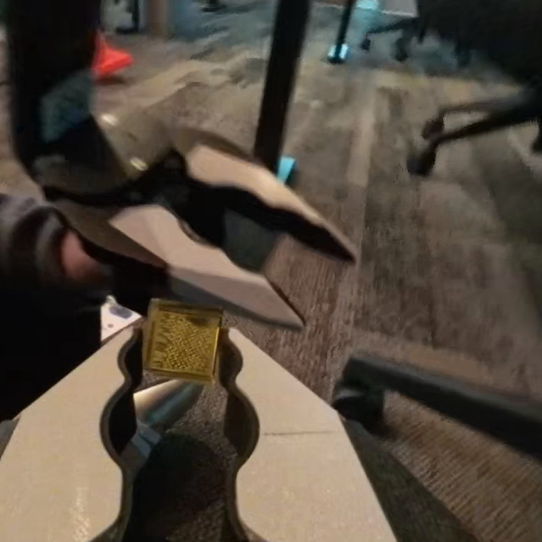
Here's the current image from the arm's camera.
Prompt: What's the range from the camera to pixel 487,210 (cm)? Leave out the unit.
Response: 126.7

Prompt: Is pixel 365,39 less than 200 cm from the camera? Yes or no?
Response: no

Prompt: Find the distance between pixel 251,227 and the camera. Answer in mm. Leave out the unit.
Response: 250

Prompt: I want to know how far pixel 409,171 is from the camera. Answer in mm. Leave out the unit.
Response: 1421

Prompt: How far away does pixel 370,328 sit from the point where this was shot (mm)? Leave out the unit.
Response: 743

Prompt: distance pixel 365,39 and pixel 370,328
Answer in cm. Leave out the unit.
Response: 316.9

